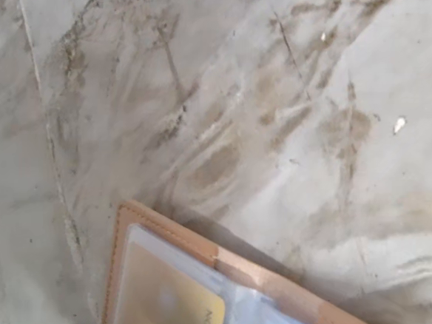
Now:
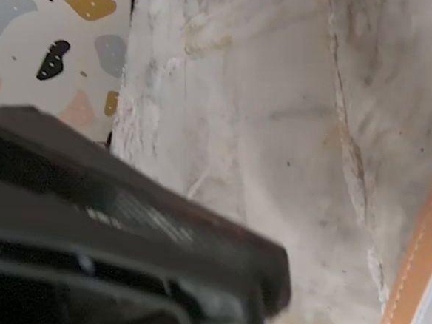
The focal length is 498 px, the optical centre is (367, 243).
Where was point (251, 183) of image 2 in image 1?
[6, 262]
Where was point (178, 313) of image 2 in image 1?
moved
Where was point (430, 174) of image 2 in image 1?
[114, 232]
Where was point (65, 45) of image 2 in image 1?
out of view
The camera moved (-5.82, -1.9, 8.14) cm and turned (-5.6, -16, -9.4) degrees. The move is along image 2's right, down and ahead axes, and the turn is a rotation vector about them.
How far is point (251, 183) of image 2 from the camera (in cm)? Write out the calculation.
Same point in image 1: (6, 262)
Lens distortion: small
Without the rotation = (6, 262) rotated by (5.6, 16, 9.4) degrees = (190, 173)
Disparity in x = 190 - 251 = -61 px
Pixels from centre = 190 - 367 = -177 px
Depth = (focal length · move right - pixels from centre · move ahead) / disparity = (498 · (-5.82) - (-177) · 8.14) / (-61) = (-2898.36 - (-1440.78)) / (-61) = -1457.58 / (-61) = 23.9 cm
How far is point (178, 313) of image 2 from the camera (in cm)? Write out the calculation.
Same point in image 1: it moved, so can't triangulate
Depth ≈ 9.5 cm
